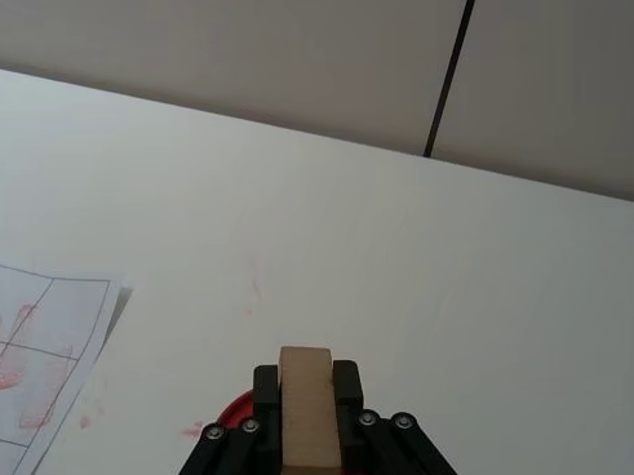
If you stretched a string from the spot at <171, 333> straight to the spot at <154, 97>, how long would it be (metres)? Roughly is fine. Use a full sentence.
In the real scene, the spot at <171, 333> and the spot at <154, 97> are separated by 0.22 metres, point to point.
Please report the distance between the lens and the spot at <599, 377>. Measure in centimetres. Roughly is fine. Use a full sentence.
From the viewpoint of this photo, the spot at <599, 377> is 25 centimetres away.
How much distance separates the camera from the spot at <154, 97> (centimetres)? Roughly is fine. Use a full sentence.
In this image, the depth of the spot at <154, 97> is roughly 39 centimetres.
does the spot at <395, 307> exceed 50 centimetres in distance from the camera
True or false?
False
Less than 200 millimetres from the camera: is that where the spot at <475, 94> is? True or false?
False
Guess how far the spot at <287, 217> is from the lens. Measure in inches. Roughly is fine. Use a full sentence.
The range from the camera to the spot at <287, 217> is 12 inches.
